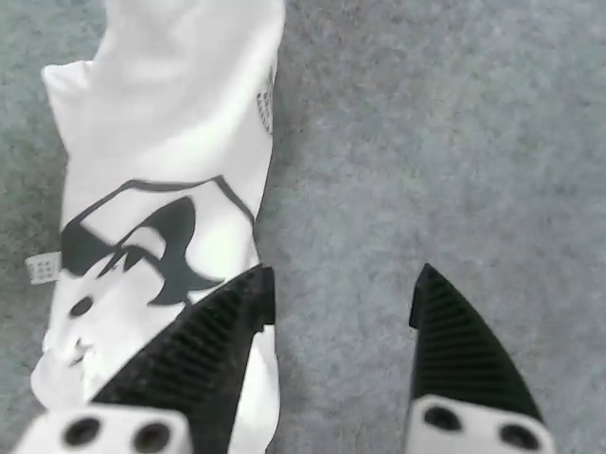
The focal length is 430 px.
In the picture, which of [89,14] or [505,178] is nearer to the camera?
[89,14]

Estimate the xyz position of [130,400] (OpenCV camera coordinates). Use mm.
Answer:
(-31, 34, 81)

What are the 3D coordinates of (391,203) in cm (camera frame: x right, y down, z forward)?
(5.3, -1.0, 24.5)

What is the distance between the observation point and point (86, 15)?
0.680ft

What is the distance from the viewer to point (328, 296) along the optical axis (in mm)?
252

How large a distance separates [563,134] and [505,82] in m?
0.05

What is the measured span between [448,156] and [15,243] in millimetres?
238

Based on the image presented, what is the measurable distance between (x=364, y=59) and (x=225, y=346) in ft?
0.59

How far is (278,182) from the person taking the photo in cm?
23.5

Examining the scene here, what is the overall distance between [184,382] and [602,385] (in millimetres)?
313

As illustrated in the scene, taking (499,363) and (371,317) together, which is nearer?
(499,363)

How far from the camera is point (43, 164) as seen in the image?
0.720 feet

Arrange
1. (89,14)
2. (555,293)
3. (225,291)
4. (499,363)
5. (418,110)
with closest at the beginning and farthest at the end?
(499,363), (225,291), (89,14), (418,110), (555,293)

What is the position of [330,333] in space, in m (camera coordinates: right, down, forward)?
(0.020, 0.067, 0.258)

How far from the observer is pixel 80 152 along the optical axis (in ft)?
0.69

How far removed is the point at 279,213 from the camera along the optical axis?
239 mm

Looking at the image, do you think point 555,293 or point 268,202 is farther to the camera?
point 555,293

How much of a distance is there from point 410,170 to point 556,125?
89 mm

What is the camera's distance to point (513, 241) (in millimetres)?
258

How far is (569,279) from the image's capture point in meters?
0.27

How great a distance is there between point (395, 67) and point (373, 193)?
0.07 meters

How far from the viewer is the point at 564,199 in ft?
0.84

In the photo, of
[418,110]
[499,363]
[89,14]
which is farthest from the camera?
[418,110]
